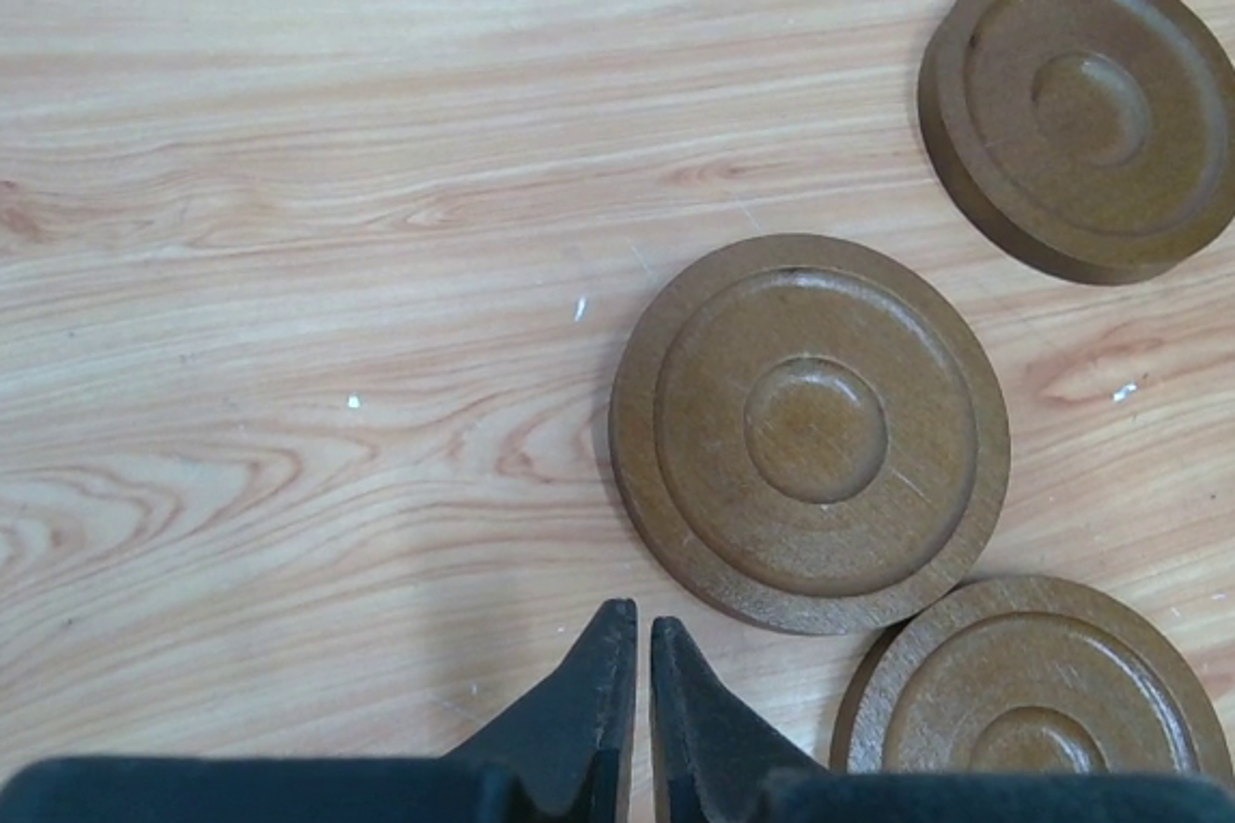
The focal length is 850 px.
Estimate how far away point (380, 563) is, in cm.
20.7
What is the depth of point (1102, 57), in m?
0.266
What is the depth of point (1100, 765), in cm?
22.1
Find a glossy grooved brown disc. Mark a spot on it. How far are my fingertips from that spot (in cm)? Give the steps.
Where the fingertips would meet: pixel (640, 627), depth ≈ 14.9 cm
Glossy grooved brown disc: pixel (811, 434), depth ≈ 22.8 cm
Forward = object depth - fingertip depth = 22.8 - 14.9 = 7.9 cm
Right of the fingertips ≈ 4.6 cm
Down from the fingertips ≈ -4.2 cm
Total distance = √(forward² + right² + down²) = √(7.9² + 4.6² + (-4.2)²) = 10.1 cm
